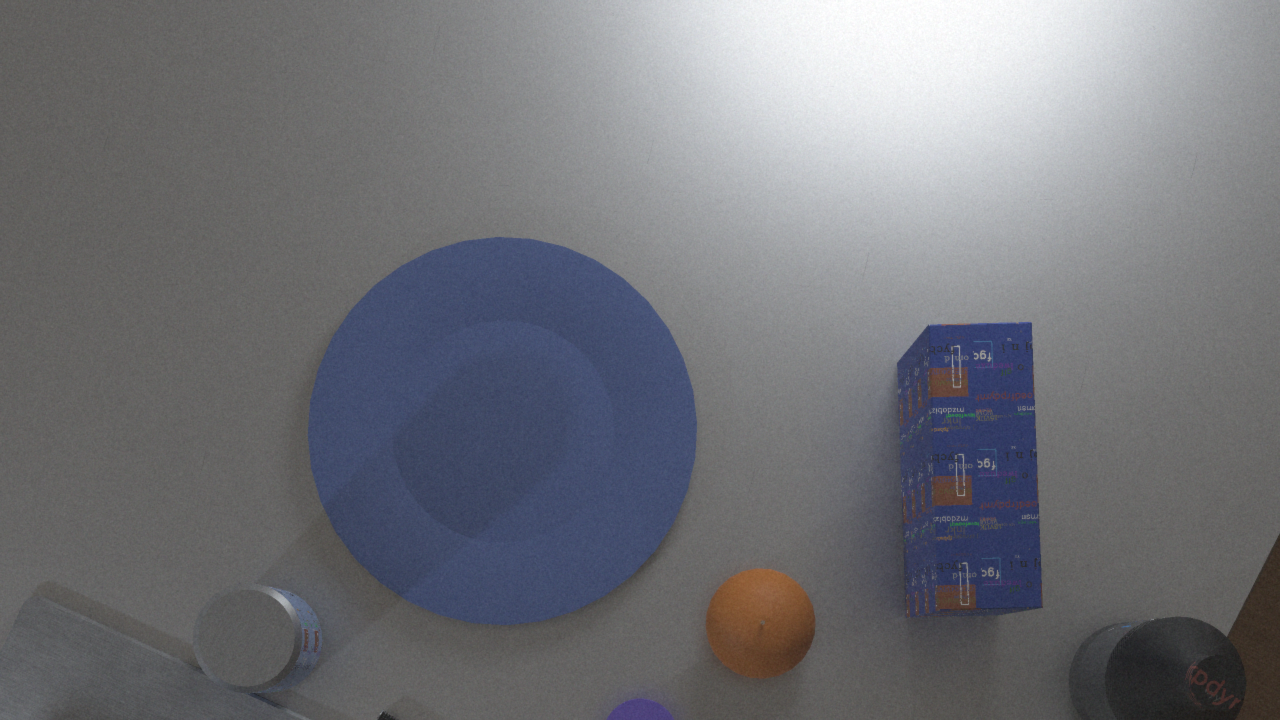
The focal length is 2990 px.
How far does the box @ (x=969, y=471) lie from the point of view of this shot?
approx. 5.6 ft
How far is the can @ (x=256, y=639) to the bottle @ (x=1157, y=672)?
approx. 1.7 ft
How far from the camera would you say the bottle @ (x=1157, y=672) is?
approx. 5.5 ft
